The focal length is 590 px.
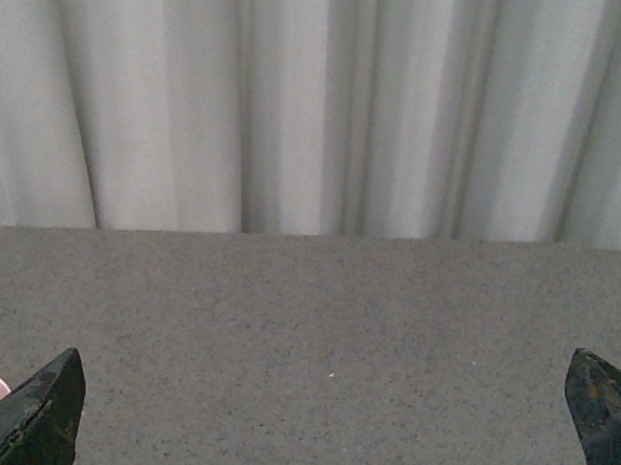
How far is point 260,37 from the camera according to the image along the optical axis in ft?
2.016

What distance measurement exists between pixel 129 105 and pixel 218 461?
0.383 metres

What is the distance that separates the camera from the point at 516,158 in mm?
690

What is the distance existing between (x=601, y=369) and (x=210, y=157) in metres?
0.590

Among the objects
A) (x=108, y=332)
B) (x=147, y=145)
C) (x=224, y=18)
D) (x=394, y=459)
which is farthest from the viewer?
(x=147, y=145)

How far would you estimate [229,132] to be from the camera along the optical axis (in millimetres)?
649

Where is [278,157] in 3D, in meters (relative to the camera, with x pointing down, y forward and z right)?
(-0.087, 0.678, -0.037)

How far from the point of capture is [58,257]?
25.22 inches

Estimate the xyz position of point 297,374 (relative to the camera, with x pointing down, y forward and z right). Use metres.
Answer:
(0.121, 0.505, -0.011)

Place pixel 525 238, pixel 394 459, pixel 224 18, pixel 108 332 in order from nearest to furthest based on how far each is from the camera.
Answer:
pixel 394 459 < pixel 108 332 < pixel 224 18 < pixel 525 238

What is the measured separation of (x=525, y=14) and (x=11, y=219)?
0.630m

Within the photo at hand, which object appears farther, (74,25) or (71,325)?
(74,25)

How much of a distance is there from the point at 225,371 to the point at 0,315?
0.778 feet

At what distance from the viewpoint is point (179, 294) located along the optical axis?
595mm

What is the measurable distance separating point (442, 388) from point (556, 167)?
321 millimetres

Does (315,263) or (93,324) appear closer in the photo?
(93,324)

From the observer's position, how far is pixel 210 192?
68.2cm

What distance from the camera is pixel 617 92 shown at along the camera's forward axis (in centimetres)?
67.3

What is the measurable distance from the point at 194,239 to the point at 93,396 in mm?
257

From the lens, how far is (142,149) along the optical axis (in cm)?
64.8

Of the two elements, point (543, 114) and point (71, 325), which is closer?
point (71, 325)

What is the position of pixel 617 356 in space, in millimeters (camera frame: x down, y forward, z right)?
(112, 547, 274)

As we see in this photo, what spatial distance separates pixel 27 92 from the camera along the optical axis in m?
0.590
